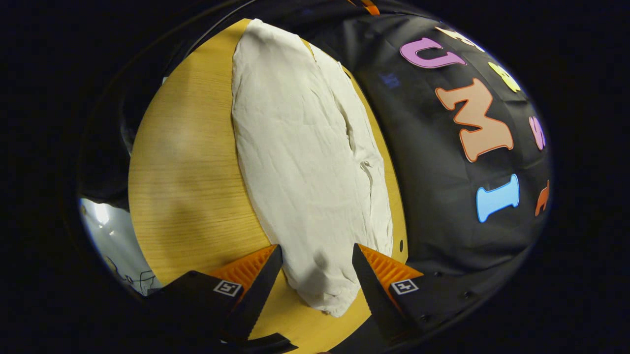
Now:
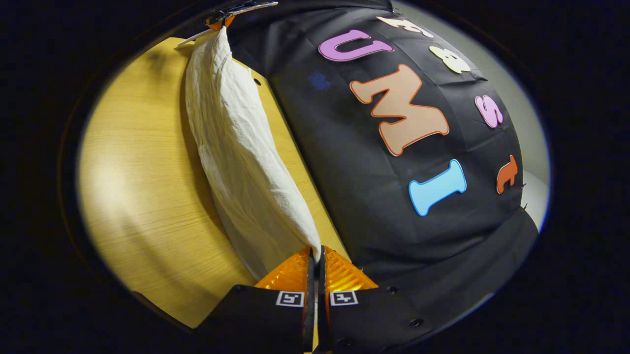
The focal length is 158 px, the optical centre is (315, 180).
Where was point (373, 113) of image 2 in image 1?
[455, 119]
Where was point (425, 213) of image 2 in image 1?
[483, 220]
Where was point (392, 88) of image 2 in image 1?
[470, 99]
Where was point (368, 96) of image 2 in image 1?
[451, 103]
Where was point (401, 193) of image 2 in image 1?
[469, 197]
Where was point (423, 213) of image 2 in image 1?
[482, 220]
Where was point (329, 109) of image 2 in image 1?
[417, 110]
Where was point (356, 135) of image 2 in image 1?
[439, 137]
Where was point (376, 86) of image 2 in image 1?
[458, 95]
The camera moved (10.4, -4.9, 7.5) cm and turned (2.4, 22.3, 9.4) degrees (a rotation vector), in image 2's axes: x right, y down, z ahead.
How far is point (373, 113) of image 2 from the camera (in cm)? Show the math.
Same point in image 1: (455, 119)
Lens distortion: too large to triangulate
Depth by eye ≈ 55.6 cm
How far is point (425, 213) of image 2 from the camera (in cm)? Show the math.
Same point in image 1: (483, 220)
Lens distortion: too large to triangulate
Depth by eye ≈ 54.0 cm
